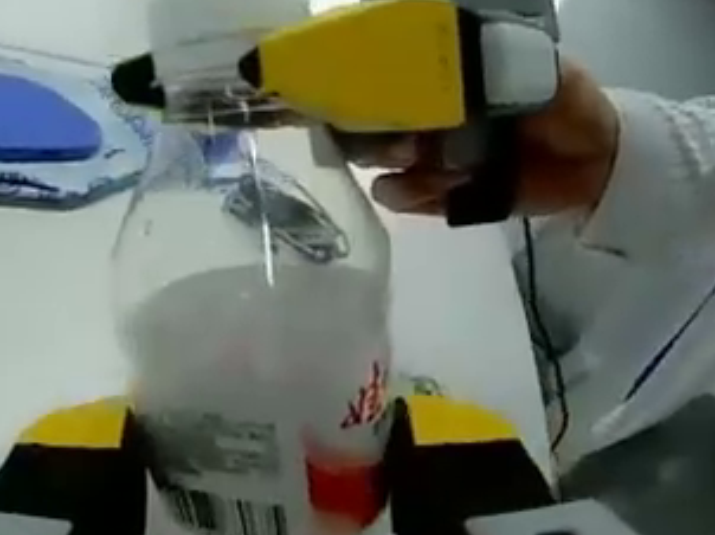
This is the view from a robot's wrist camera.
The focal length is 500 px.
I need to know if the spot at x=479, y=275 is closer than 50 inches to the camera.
yes

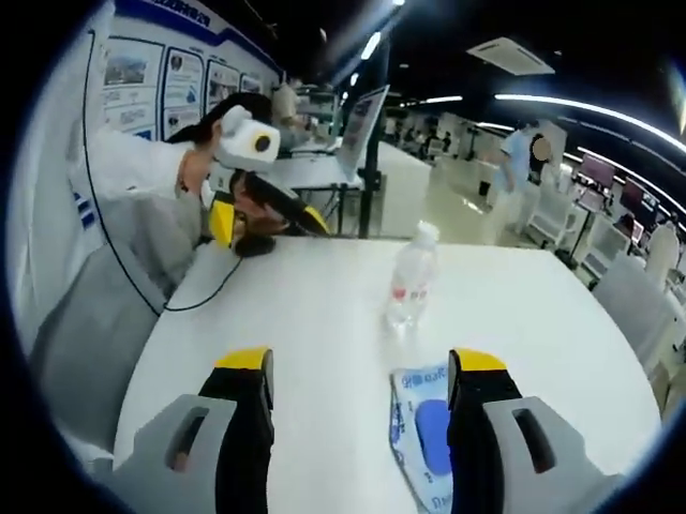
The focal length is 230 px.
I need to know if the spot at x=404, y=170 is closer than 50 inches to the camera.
no

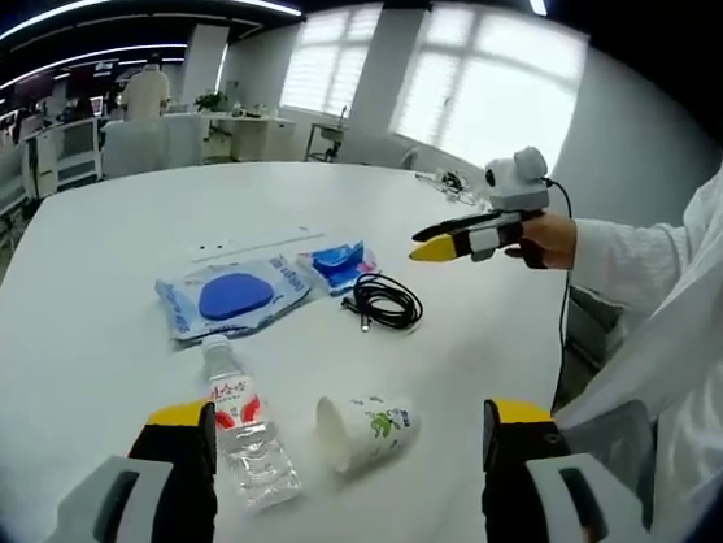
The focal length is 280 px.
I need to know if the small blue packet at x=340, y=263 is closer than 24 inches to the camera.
yes

